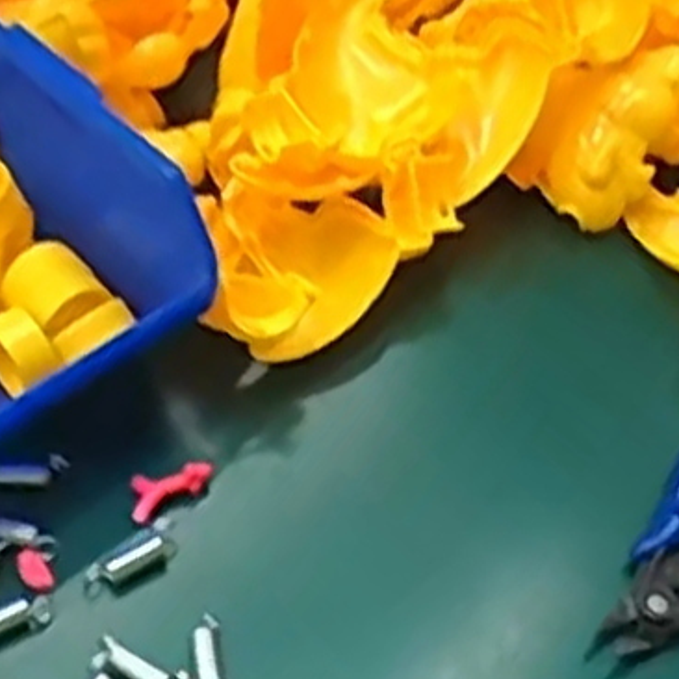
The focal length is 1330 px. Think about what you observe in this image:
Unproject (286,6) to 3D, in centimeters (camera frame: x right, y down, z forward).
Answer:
(-1.6, -9.8, 41.0)

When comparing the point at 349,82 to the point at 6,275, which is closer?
the point at 6,275

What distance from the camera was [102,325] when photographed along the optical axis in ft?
1.174

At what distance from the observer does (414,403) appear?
395 millimetres

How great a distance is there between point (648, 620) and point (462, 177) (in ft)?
0.499

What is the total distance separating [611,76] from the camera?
424 millimetres

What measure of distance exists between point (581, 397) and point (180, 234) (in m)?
0.127

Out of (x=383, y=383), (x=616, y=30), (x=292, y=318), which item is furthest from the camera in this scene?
(x=616, y=30)

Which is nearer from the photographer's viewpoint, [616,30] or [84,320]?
[84,320]

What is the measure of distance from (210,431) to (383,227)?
0.079 metres

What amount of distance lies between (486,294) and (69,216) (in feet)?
0.415

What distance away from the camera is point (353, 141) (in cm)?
41.0

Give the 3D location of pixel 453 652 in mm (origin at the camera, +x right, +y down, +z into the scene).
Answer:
(29, 78, 329)

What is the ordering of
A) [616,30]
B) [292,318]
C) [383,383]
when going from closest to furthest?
[292,318]
[383,383]
[616,30]

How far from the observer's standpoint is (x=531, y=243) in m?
0.421

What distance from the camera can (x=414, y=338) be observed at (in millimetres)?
400

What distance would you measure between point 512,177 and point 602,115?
0.104 ft

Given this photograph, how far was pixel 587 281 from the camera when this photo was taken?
410 mm

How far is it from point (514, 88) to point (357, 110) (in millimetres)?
48

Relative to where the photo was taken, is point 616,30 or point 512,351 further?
point 616,30

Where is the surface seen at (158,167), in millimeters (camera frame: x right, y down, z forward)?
(-46, -43, 340)

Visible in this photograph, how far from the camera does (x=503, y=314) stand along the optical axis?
405 millimetres

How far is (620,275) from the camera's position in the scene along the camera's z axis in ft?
1.347
